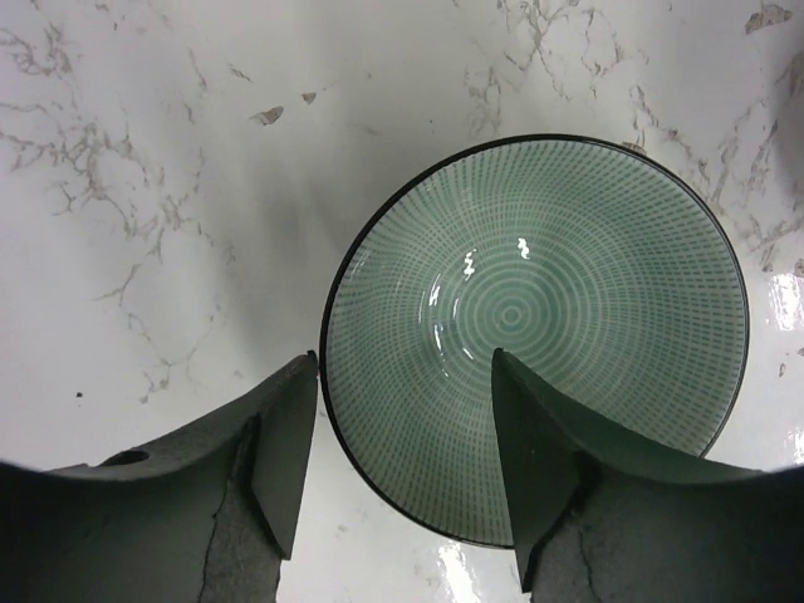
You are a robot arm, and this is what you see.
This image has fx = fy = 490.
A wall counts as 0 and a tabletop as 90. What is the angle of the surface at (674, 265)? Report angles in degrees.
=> 22
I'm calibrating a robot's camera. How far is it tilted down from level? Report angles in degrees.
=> 78
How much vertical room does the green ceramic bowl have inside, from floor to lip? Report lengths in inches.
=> 1.8
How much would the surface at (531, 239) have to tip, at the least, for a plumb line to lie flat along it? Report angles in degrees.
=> 64
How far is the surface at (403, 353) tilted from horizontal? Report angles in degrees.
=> 46
